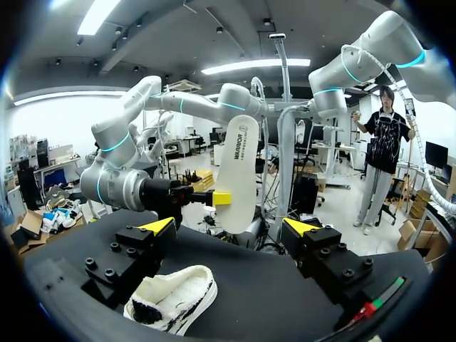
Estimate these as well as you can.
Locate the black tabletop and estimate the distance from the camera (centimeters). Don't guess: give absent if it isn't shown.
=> (257, 281), 24.9cm
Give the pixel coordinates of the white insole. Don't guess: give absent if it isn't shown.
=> (239, 160)
